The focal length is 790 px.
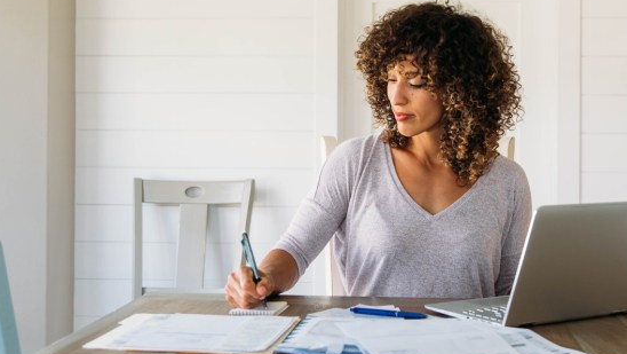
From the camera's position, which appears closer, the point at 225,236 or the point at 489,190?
the point at 489,190

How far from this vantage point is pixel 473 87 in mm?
1724

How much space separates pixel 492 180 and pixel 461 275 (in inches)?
9.1

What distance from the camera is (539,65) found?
8.89 ft

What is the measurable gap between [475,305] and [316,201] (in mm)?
507

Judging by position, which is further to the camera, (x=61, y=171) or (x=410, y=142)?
(x=61, y=171)

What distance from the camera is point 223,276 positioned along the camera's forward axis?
2.74 meters

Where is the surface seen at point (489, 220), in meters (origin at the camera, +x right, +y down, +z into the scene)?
(0.37, 0.09, 1.64)

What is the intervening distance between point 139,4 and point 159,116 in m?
0.39

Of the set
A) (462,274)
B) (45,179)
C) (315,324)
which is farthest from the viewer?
(45,179)

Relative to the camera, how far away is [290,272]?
1.52 metres

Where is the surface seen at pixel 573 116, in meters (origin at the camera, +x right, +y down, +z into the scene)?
(0.86, -0.20, 2.62)

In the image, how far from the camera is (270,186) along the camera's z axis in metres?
2.70

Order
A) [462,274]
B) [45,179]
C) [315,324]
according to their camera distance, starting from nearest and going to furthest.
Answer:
[315,324]
[462,274]
[45,179]

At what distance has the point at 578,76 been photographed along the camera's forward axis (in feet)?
8.56

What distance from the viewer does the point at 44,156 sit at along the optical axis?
262 cm

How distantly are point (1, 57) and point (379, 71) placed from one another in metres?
1.41

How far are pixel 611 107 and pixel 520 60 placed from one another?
0.34 meters

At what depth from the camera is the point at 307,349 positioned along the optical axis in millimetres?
995

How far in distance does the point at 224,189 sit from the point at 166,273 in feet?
1.21

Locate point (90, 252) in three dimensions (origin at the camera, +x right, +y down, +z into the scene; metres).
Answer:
(-0.78, 0.26, 2.78)

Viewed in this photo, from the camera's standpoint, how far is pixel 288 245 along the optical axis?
161 centimetres

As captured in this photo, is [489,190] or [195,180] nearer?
[489,190]
